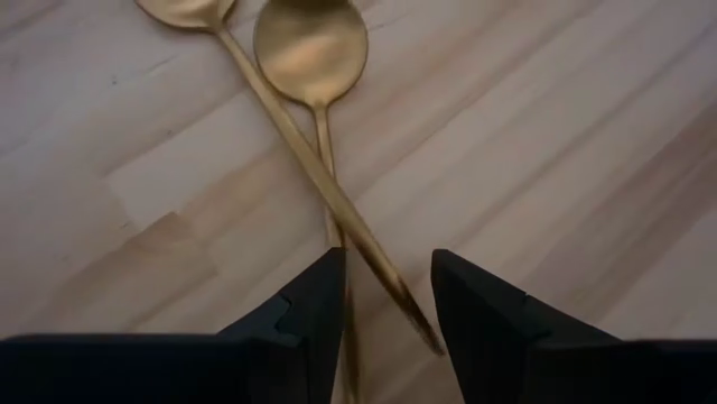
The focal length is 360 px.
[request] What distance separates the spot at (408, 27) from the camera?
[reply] 0.137 meters
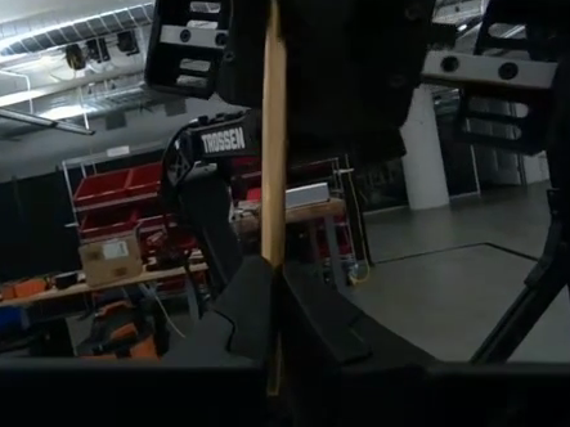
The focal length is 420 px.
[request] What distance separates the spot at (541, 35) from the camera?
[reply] 0.177 meters
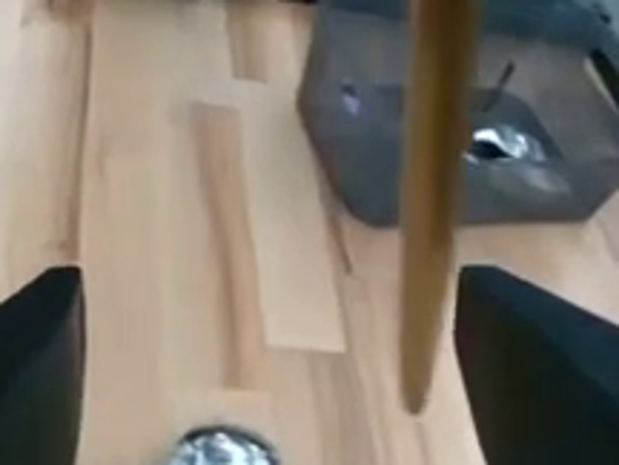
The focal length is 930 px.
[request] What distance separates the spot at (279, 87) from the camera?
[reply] 0.597 meters
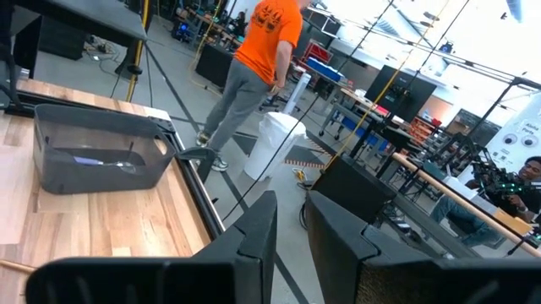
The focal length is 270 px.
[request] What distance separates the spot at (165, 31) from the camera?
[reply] 5.875 meters
